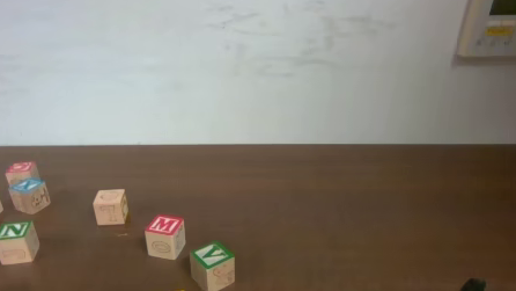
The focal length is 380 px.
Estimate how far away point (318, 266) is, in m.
0.368
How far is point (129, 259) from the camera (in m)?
0.380
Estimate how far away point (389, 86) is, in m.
0.578
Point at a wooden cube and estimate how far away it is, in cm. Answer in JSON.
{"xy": [167, 231], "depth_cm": 36.8}
